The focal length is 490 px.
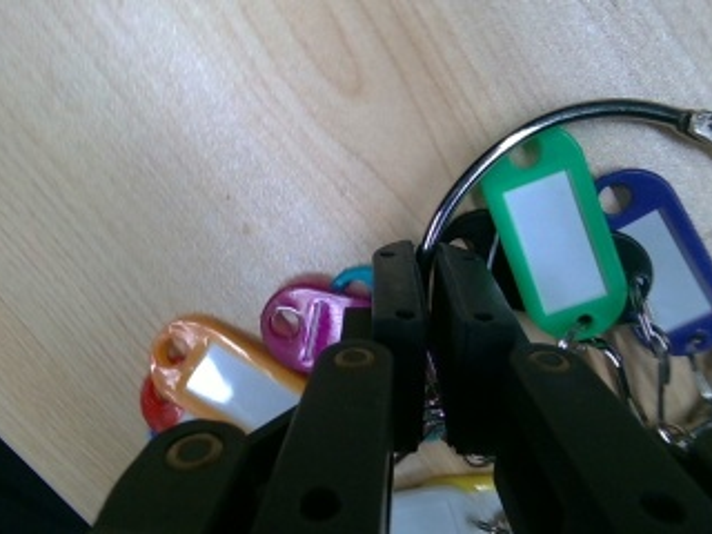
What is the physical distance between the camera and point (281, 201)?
115mm

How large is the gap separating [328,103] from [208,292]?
5.5cm

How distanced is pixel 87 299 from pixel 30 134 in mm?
41

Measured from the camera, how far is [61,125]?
0.115 metres

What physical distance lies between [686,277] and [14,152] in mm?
160

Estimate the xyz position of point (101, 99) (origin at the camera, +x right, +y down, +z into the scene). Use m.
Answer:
(-0.058, -0.038, 0.113)

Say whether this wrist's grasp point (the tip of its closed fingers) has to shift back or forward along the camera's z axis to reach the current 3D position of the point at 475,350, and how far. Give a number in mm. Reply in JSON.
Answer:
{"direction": "back", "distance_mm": 38}

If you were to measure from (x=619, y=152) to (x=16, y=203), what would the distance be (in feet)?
0.467

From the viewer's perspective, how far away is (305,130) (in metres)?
0.110

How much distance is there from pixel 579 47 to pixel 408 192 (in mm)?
47

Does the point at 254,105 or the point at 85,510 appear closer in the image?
the point at 254,105

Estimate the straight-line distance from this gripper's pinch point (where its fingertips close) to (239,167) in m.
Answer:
0.052

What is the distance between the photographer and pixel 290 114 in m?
0.109

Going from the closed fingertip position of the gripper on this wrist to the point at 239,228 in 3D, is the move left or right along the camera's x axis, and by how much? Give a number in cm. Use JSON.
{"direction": "left", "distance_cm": 4.3}

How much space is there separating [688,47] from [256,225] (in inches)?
4.03

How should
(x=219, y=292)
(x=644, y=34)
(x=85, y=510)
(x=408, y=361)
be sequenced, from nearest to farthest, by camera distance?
(x=408, y=361)
(x=644, y=34)
(x=219, y=292)
(x=85, y=510)

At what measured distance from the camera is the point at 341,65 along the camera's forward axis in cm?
10.5

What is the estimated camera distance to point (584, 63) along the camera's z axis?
0.100 meters

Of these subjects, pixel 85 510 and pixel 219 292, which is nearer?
pixel 219 292

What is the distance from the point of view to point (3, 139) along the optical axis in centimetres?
11.8

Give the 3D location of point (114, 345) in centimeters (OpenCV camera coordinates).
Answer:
(-6.3, 2.1, 12.9)

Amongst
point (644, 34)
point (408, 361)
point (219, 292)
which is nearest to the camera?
point (408, 361)

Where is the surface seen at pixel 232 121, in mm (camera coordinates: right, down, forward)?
(-28, -33, 111)

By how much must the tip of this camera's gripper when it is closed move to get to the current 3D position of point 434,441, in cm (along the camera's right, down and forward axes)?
(0.6, 4.0, 1.5)

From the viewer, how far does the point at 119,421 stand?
0.135 meters

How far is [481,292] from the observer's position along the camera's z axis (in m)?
0.080

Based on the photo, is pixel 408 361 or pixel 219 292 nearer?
pixel 408 361
